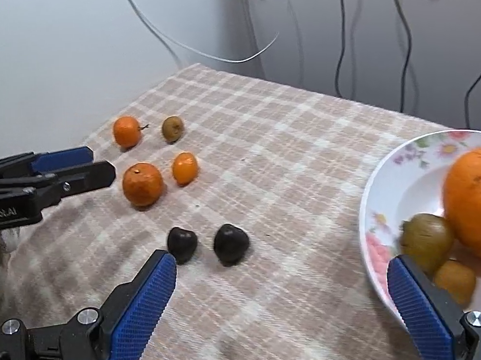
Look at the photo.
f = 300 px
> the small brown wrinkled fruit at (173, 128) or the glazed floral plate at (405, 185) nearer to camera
glazed floral plate
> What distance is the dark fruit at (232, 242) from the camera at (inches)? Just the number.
7.4
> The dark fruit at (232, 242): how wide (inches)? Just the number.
0.9
